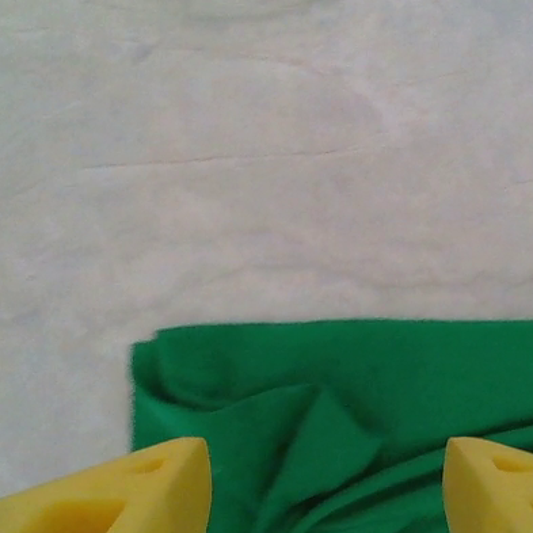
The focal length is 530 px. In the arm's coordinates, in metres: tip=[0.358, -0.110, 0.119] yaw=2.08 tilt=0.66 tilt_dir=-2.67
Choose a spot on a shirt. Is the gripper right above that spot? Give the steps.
Shirt: pixel (507, 385)
Spot straight below the gripper: (316, 421)
Offset right in the image ≈ 0.069 m
Offset up in the image ≈ 0.012 m
Image right, in the arm's axes = (cos(yaw), sin(yaw)) = (cos(2.08), sin(2.08)) = (-0.487, 0.873)
Image up, in the arm's axes = (-sin(yaw), cos(yaw)) = (-0.873, -0.487)
Move = offset right × image right + offset up × image up = 0.069 × (-0.487, 0.873) + 0.012 × (-0.873, -0.487) = (-0.044, 0.054) m
New position = tip + move = (0.358, -0.110) + (-0.044, 0.054) = (0.314, -0.056) m
Distance to move = √((-0.044)² + 0.054²) = 0.070 m
Lined up (within 0.02 m)? 0.070 ≥ 0.02, so no
